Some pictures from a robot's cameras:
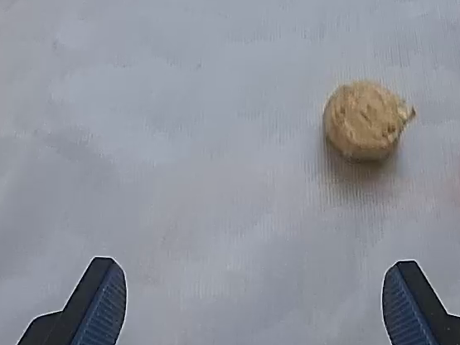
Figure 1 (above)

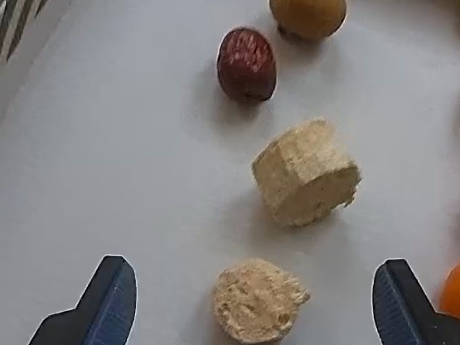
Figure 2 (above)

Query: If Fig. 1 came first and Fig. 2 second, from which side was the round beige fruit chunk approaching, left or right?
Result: Right
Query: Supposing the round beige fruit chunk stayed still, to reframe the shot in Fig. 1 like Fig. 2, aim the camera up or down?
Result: Up
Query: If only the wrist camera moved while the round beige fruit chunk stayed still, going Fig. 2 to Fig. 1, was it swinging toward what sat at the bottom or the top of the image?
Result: The bottom
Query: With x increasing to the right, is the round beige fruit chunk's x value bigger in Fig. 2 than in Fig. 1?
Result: No
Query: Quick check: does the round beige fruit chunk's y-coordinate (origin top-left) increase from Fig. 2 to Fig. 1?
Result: No
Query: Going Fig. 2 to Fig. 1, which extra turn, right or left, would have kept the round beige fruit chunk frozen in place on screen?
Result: Right
